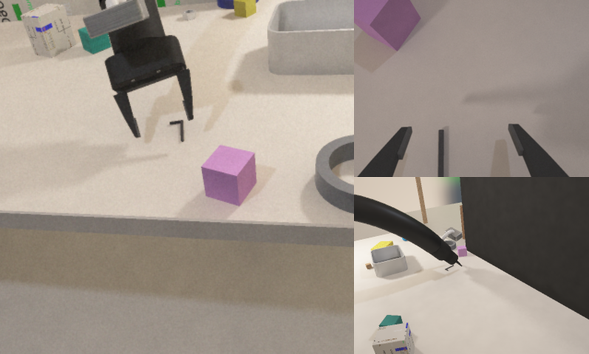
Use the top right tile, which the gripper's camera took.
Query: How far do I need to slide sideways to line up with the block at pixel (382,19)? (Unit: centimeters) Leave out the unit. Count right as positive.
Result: -6.0
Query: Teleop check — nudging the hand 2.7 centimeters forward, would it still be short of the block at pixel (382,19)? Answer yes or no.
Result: yes
